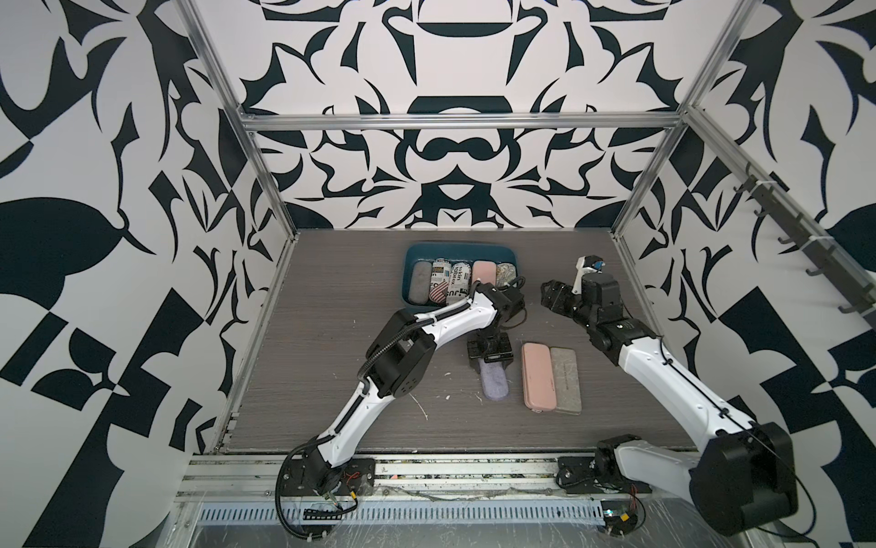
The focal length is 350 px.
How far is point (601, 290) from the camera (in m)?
0.629
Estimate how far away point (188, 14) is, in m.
0.740
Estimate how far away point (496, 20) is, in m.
0.777
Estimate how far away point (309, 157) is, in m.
1.050
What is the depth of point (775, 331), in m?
0.677
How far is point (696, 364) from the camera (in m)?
0.924
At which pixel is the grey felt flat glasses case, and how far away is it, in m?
(568, 398), 0.836 m
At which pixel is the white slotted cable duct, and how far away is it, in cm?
(533, 510), 72.1 cm
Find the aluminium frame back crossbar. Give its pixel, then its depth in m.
(665, 118), 0.944 m
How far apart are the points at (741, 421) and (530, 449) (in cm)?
47.0
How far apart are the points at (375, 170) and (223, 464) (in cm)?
86.3
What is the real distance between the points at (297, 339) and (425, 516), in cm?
55.2
